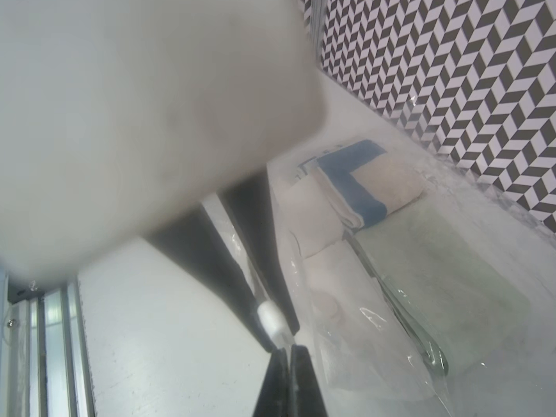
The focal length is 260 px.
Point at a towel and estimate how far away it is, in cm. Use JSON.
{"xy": [366, 181], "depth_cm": 52.0}
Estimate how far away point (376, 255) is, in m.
0.42
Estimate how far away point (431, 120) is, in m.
0.55
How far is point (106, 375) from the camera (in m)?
0.31
